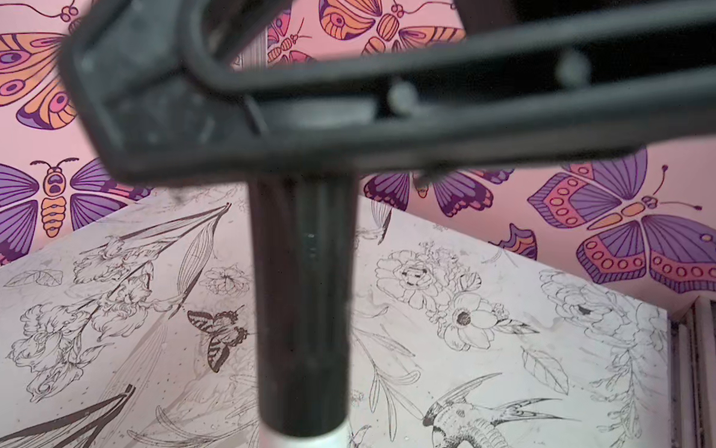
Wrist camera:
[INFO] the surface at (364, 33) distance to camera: 648 millimeters
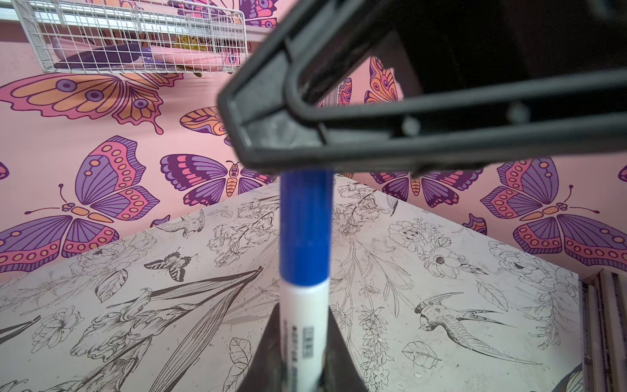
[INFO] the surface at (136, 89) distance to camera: 449 millimeters
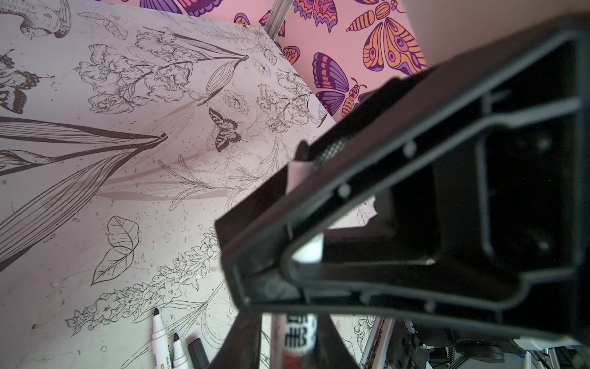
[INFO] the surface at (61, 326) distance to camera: 179 millimeters
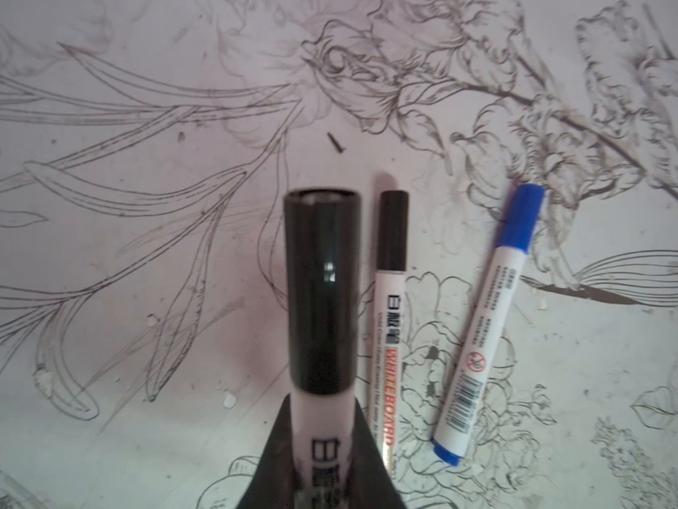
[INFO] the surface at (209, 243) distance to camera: 117 millimeters
